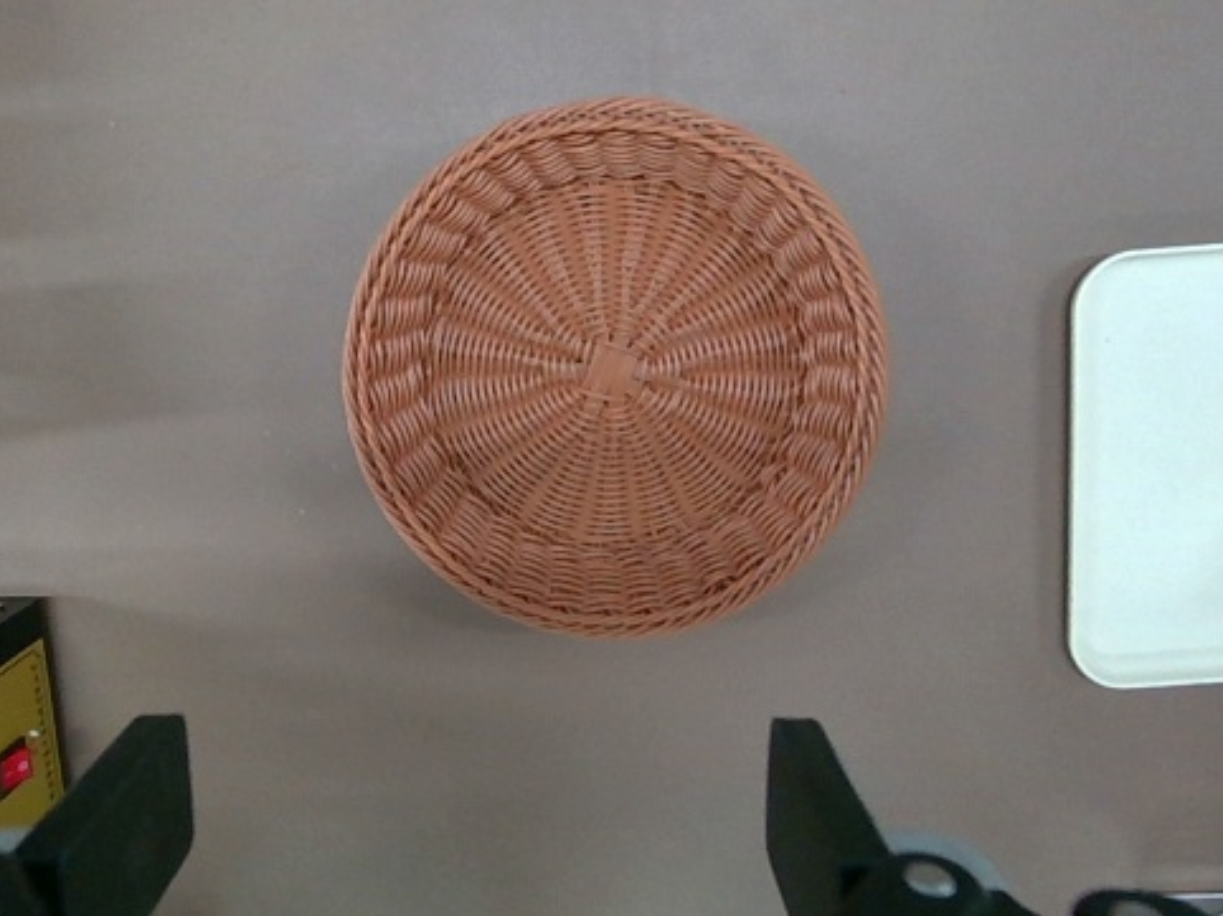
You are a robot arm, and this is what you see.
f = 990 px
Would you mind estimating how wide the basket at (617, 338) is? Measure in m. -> 0.287 m.
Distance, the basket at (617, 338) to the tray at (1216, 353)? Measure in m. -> 0.350 m.
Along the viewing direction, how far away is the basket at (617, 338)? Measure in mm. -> 566 mm.
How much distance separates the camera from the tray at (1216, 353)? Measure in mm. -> 570 mm.
